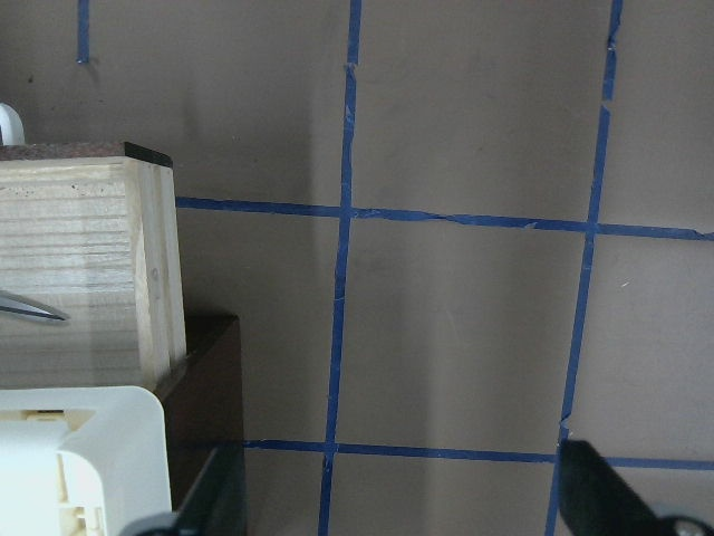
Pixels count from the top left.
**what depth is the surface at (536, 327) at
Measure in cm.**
51.1 centimetres

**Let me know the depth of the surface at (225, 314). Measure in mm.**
504 millimetres

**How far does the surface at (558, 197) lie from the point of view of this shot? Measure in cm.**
49.2 centimetres

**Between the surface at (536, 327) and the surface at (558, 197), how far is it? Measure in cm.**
12.9 centimetres

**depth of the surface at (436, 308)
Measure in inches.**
19.9 inches

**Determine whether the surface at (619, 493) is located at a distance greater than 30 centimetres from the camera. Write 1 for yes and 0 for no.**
0

